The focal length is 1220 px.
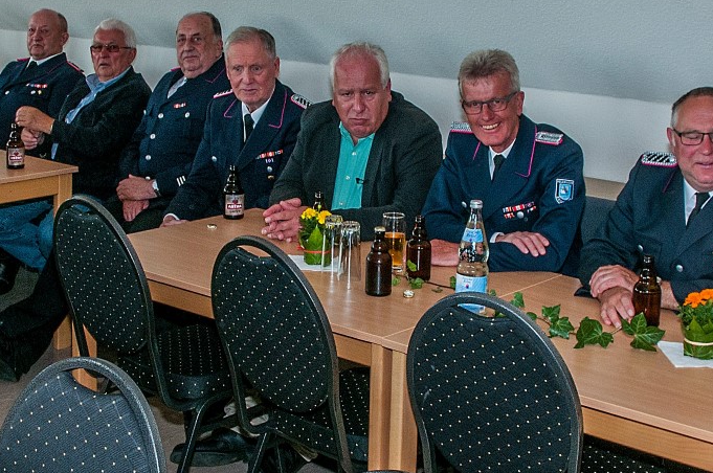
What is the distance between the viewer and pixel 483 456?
2.63 metres

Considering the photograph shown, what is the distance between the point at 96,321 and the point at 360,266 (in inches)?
30.9

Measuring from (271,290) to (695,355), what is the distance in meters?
1.00

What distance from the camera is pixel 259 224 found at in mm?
4228

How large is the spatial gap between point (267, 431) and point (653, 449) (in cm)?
113

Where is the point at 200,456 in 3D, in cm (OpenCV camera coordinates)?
(-51, 71, 395)

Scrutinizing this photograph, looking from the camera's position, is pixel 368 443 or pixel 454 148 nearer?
pixel 368 443

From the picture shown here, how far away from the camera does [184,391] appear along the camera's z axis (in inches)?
135

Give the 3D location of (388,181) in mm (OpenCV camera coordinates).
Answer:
(121, -206, 4541)

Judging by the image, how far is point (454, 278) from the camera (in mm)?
3465

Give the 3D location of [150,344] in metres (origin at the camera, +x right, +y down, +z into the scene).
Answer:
(-0.57, 0.30, 3.37)

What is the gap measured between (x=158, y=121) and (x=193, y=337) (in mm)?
2050

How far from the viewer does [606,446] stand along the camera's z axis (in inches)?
137

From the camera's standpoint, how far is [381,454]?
120 inches

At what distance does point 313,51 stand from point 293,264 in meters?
3.32

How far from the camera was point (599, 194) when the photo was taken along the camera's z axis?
5.20m

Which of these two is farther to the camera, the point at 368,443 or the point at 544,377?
the point at 368,443

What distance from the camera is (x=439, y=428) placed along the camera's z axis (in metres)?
2.69

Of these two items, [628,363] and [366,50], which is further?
[366,50]

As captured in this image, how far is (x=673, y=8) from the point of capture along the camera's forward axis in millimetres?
4352

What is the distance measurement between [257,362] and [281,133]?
89.4 inches

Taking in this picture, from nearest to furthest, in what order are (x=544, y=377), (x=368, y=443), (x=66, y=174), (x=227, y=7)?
(x=544, y=377), (x=368, y=443), (x=66, y=174), (x=227, y=7)

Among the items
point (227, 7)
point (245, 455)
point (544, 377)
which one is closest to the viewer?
point (544, 377)
